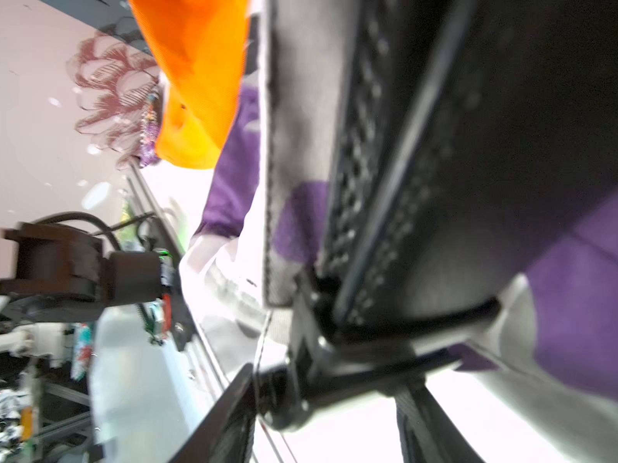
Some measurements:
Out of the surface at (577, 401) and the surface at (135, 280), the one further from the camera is the surface at (135, 280).
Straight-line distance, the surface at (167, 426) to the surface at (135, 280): 18.3 cm.
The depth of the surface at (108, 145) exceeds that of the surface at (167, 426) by 18.0 cm.
